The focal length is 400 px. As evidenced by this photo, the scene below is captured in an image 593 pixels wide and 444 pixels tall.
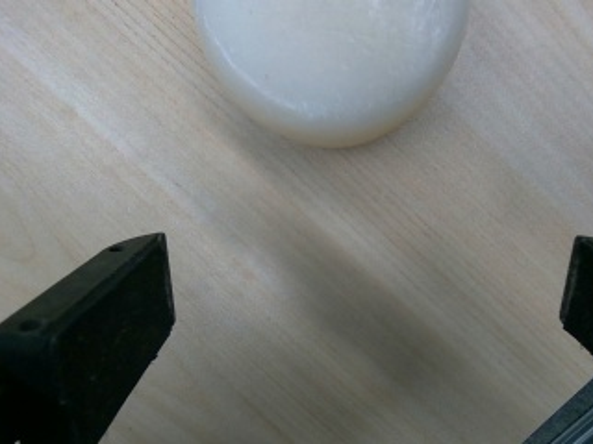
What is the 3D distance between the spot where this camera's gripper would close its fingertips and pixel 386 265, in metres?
0.03

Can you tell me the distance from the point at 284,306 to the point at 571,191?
10.1 cm

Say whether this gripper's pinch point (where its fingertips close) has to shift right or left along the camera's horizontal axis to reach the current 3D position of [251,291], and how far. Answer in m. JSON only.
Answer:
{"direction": "left", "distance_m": 0.034}

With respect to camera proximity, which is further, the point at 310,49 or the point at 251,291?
the point at 251,291

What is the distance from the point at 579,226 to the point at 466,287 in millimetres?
41

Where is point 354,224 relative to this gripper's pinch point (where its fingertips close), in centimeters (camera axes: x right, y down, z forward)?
(0.1, -0.6, 2.0)

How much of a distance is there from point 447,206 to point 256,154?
0.209 ft

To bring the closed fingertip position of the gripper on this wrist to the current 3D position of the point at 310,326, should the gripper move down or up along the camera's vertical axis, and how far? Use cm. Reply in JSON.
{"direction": "down", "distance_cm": 2.9}

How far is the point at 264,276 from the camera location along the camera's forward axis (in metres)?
0.14

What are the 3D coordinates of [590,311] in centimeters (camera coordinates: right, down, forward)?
(6.0, 1.8, 7.7)

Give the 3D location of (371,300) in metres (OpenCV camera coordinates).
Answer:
(0.025, 0.027, 0.134)

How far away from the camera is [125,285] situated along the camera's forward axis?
0.250 feet

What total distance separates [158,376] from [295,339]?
0.05 m

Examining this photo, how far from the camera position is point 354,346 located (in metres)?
0.14

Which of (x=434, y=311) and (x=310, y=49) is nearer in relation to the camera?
(x=310, y=49)

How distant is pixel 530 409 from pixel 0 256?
191 millimetres

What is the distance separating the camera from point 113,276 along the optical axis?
0.244 feet

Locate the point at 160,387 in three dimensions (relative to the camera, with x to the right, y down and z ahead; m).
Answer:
(-0.048, 0.059, 0.148)

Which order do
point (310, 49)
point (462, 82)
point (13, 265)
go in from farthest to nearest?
point (13, 265) → point (462, 82) → point (310, 49)

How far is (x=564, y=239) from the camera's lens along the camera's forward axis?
12.4 cm

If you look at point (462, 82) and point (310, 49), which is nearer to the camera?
point (310, 49)

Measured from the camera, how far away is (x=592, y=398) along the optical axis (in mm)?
131

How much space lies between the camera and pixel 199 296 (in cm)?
14.1

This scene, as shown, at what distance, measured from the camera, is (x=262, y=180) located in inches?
5.19

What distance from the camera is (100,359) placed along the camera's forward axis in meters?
0.07

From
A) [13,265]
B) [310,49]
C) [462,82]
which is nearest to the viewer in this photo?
[310,49]
